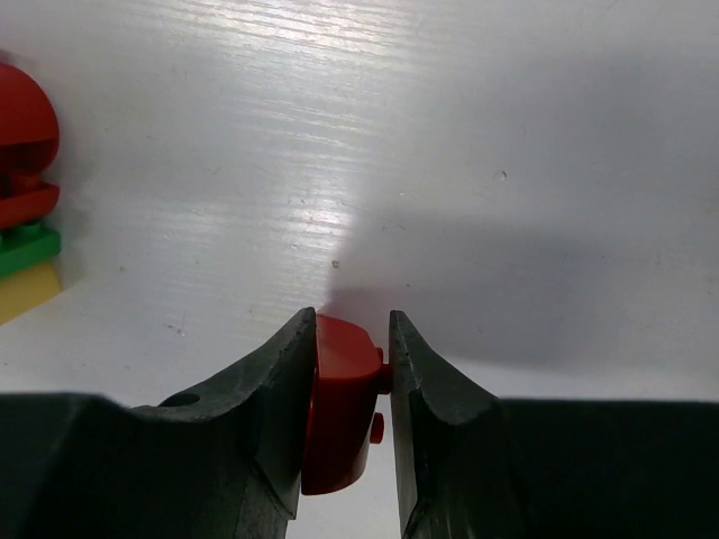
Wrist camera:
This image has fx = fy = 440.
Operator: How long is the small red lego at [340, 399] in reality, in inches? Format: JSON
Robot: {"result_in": 2.2}
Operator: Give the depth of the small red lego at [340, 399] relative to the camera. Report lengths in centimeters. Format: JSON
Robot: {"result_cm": 11.9}
